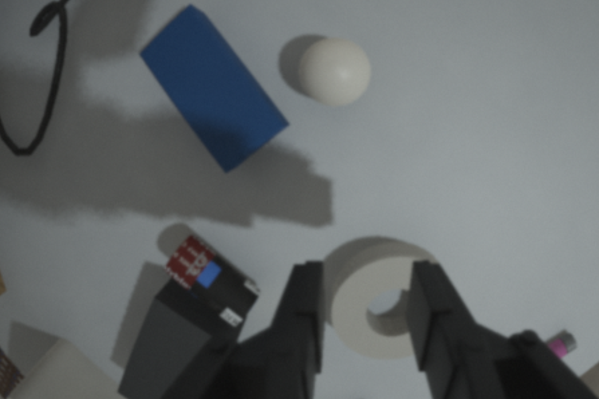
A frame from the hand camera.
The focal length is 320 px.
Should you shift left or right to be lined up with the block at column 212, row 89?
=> left
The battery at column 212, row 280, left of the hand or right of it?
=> left
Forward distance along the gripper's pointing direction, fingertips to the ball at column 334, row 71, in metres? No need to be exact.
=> around 0.04 m
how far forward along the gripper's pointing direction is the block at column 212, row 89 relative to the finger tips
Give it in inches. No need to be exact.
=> around 2 in
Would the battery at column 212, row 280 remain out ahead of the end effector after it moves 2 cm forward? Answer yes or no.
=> yes
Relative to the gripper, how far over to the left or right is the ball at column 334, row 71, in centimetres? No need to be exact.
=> 1 cm to the left
